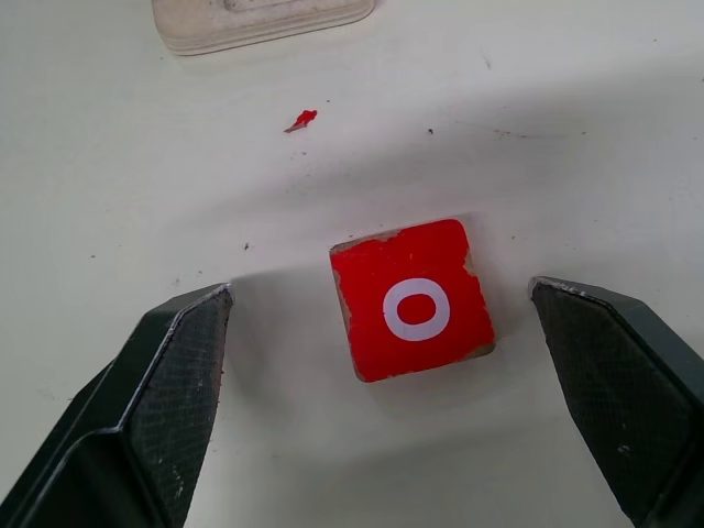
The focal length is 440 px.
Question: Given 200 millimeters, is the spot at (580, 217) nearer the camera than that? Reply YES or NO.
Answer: YES

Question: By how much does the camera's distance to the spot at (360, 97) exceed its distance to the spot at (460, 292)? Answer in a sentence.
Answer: The additional distance from the camera to the spot at (360, 97), beyond the spot at (460, 292), is 21 millimeters.

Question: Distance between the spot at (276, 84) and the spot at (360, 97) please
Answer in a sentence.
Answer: The distance from the spot at (276, 84) to the spot at (360, 97) is 24 millimeters.

